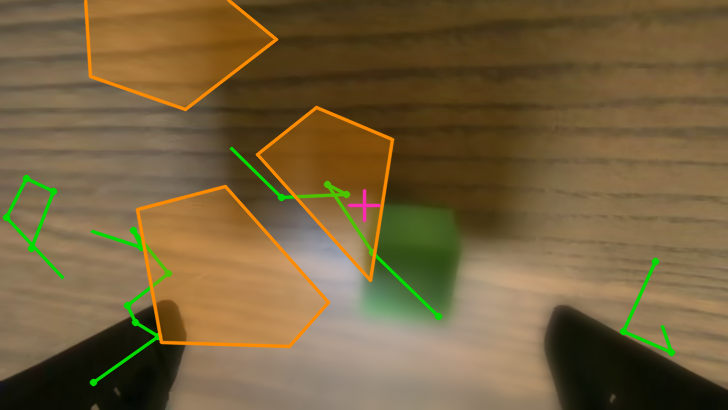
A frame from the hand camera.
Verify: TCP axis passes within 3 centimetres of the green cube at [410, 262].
yes

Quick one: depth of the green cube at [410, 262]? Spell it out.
ten centimetres

